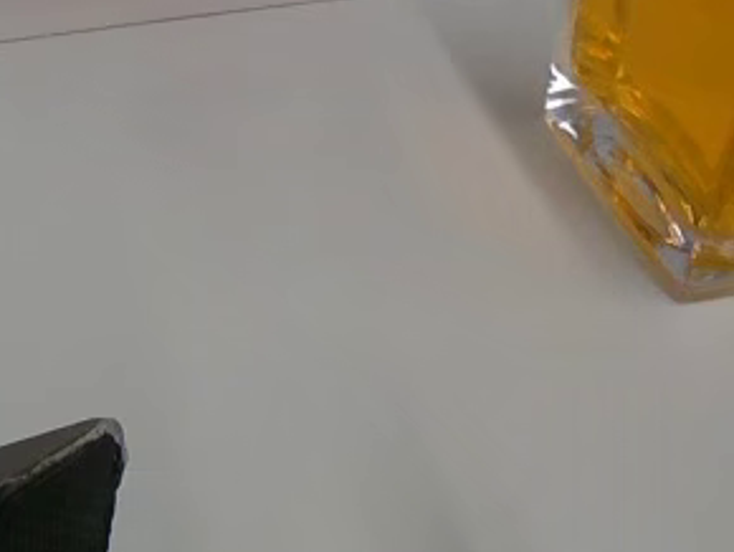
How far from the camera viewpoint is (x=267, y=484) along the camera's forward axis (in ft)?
0.626

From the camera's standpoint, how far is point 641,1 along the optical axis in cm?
23.3

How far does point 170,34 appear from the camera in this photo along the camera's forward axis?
335mm

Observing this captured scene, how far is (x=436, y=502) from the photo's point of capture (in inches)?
7.39

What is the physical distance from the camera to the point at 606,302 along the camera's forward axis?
0.232 meters

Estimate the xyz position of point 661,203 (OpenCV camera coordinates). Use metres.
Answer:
(0.071, -0.017, 0.242)

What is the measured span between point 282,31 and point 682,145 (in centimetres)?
15.4

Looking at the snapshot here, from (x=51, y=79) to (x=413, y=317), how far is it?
154 mm

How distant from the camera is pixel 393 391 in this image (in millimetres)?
211

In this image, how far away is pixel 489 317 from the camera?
22.9 cm

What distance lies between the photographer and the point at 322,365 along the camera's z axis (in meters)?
0.216

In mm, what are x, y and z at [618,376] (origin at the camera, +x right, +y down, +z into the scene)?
(54, 22, 213)

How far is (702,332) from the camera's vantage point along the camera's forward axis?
0.731 ft

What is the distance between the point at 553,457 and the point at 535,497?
11 mm

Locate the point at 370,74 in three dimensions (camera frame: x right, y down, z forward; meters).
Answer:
(0.001, -0.062, 0.314)

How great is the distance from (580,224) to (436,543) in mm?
105

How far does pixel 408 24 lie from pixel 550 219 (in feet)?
0.371

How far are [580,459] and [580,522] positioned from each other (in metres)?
0.015
